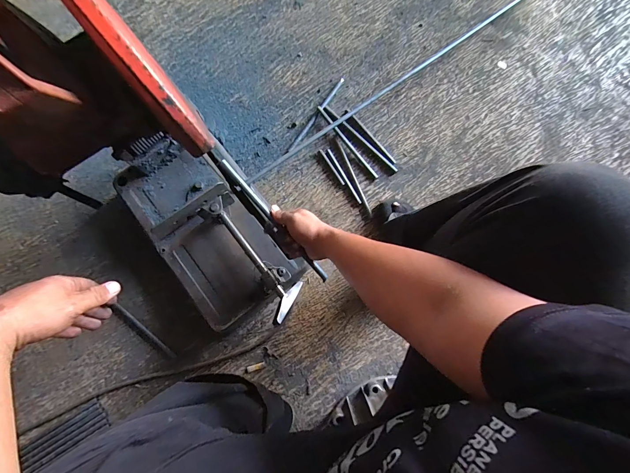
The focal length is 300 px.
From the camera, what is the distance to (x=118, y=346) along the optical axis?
0.679 m

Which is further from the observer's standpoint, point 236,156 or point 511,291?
point 236,156

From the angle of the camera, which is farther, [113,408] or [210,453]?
[113,408]

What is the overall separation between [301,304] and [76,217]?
59.4cm

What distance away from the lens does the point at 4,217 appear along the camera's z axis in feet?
2.398

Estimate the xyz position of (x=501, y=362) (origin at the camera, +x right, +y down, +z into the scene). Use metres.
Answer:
(0.126, 0.085, 0.201)

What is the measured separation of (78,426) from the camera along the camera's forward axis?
2.062 ft

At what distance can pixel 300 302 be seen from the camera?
0.698 meters

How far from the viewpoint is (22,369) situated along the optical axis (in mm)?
661

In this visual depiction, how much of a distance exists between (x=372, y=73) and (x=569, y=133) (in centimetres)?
53.2

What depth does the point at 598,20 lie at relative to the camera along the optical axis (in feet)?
2.740

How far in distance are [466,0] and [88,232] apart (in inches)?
47.43

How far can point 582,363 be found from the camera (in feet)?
0.549

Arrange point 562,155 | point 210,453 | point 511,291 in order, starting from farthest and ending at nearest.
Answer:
point 562,155
point 210,453
point 511,291

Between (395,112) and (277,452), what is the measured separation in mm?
773

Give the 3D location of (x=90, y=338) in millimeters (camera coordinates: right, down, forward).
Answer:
(-510, 231, 674)

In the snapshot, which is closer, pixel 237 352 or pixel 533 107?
pixel 237 352

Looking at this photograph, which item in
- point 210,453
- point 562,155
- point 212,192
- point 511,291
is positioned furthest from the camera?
point 562,155

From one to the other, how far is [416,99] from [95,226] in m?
0.880

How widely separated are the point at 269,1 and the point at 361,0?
0.268m

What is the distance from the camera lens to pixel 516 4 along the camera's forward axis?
0.836m

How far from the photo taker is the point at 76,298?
316mm

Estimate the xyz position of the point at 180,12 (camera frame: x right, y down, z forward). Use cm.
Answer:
(-38.8, -64.6, 85.6)
